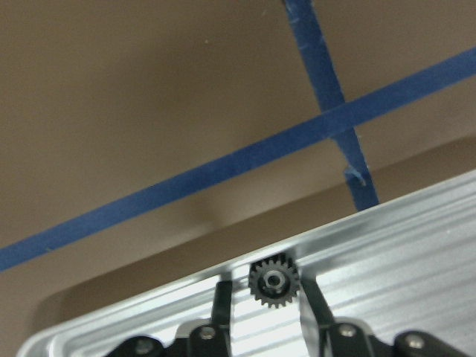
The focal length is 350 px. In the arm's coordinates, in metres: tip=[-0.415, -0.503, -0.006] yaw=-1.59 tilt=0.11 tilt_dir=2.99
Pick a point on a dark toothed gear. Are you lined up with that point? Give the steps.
Dark toothed gear: pixel (273, 279)
Spot straight below the gripper: (264, 303)
Offset right in the image ≈ 0.003 m
Offset up in the image ≈ 0.017 m
Image right, in the arm's axes = (cos(yaw), sin(yaw)) = (cos(-1.59), sin(-1.59)) = (-0.019, -1.000)
Image up, in the arm's axes = (-sin(yaw), cos(yaw)) = (1.000, -0.019)
Move = offset right × image right + offset up × image up = 0.003 × (-0.019, -1.000) + 0.017 × (1.000, -0.019) = (0.017, -0.003) m
Target = tip + move = (-0.415, -0.503) + (0.017, -0.003) = (-0.398, -0.506) m
Distance to move = √(0.017² + (-0.003)²) = 0.017 m
Lined up (within 0.02 m)? 0.017 < 0.02, so yes
